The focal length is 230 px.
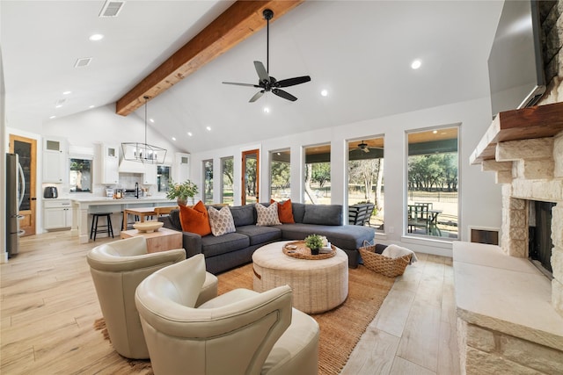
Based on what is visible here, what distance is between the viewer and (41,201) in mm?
5715

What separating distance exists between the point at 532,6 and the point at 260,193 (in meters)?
6.13

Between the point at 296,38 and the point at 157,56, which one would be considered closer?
the point at 296,38

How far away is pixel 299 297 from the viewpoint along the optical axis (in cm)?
212

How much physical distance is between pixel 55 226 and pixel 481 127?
9.52m

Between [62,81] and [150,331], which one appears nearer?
[150,331]

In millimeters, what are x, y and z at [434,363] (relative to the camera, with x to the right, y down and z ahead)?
(1042, 1201, 1557)

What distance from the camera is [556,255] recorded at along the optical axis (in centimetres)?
118

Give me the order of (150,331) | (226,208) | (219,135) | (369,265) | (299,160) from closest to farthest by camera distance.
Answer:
(150,331)
(369,265)
(226,208)
(299,160)
(219,135)

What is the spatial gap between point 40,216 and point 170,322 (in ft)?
24.5

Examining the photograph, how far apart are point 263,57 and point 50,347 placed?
4.67 meters

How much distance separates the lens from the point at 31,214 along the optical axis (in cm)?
539

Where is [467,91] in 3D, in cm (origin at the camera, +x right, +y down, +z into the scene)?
(300, -155, 368)

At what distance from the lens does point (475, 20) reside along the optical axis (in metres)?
2.82

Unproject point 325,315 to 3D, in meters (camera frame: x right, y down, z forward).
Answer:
(0.41, 1.19, 2.12)

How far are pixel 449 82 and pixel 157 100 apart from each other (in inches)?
287

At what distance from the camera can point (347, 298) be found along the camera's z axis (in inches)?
94.8

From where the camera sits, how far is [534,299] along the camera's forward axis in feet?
4.27

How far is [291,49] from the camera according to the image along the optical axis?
388 centimetres

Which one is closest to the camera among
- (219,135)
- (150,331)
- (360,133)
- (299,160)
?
(150,331)

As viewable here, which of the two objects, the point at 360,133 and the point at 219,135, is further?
the point at 219,135

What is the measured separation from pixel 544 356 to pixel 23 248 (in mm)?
6971

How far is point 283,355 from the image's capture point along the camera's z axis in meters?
1.02
